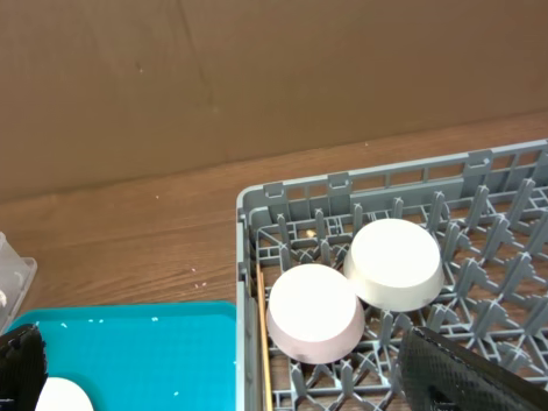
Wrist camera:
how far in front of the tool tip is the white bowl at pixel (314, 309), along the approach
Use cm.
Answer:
27 centimeters
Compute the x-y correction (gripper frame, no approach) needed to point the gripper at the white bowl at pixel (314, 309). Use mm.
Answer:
102 millimeters to the right, then 208 millimeters down
